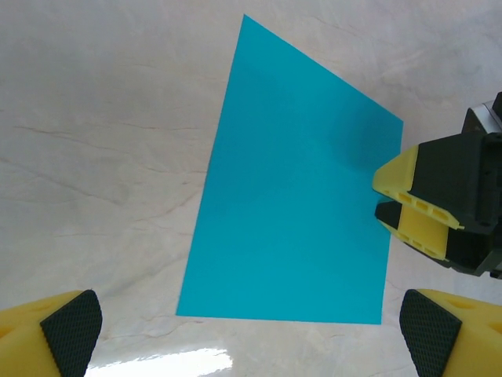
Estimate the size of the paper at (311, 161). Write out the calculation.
Physical span ≈ 19.4 cm
Edge pixels: (278, 319), (331, 73)
Span in the image = √((331 - 278)² + (319 - 73)²) = 252 px
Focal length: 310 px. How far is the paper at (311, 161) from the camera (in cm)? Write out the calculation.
Distance from the camera = focal length × physical span / span in the image = 310 × 19.4 / 252 = 23.9 cm
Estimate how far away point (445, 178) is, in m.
0.19
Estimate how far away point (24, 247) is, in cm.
13.6
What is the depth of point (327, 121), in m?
0.25
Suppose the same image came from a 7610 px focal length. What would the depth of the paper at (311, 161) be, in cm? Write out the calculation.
Distance from the camera = focal length × physical span / span in the image = 7610 × 19.4 / 252 = 585.8 cm
